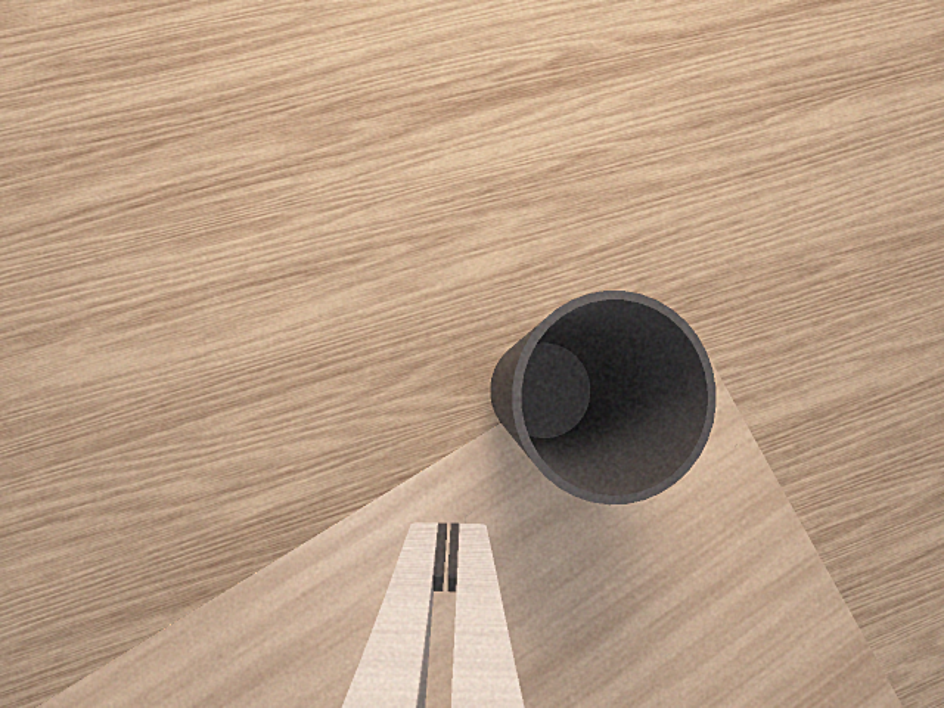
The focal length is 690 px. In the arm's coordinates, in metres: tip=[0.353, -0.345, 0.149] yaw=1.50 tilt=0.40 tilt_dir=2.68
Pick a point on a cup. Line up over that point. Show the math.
Cup: at (608, 397)
Spot straight below the gripper: (407, 459)
Offset right in the picture ≈ 0.084 m
Offset up in the picture ≈ 0.029 m
Picture right, in the arm's axes = (cos(yaw), sin(yaw)) = (cos(1.50), sin(1.50)) = (0.071, 0.997)
Picture up, in the arm's axes = (-sin(yaw), cos(yaw)) = (-0.997, 0.071)
Move = offset right × picture right + offset up × picture up = 0.084 × (0.071, 0.997) + 0.029 × (-0.997, 0.071) = (-0.023, 0.086) m
Goal = tip + move = (0.353, -0.345) + (-0.023, 0.086) = (0.330, -0.259) m
Length of the move = √((-0.023)² + 0.086²) = 0.089 m
Lined up to begin with (within 0.02 m)? 0.089 ≥ 0.02, so no
